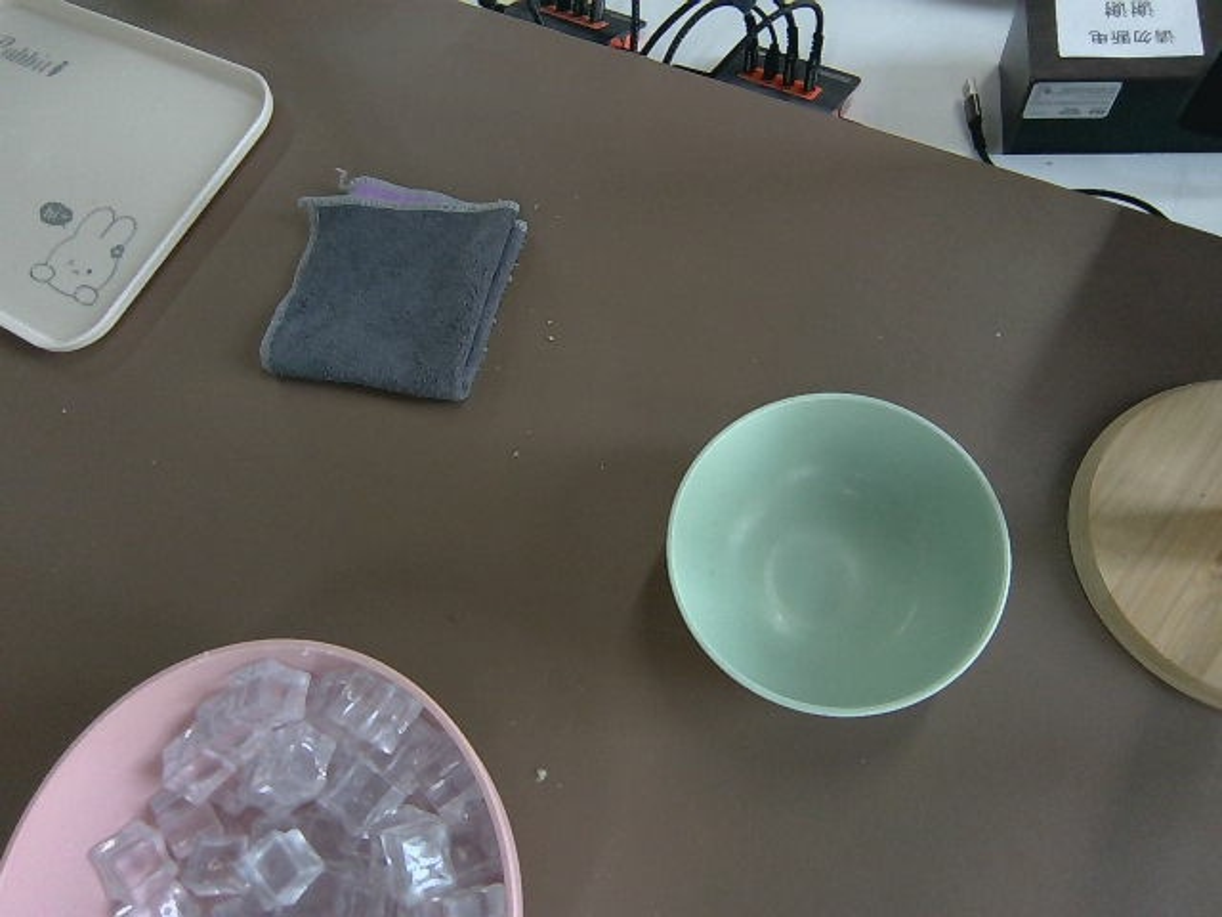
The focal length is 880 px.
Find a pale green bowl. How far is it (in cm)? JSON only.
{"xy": [837, 543], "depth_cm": 40.2}
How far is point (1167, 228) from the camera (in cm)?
44.3
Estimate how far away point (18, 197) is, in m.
0.58
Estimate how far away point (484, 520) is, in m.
0.45
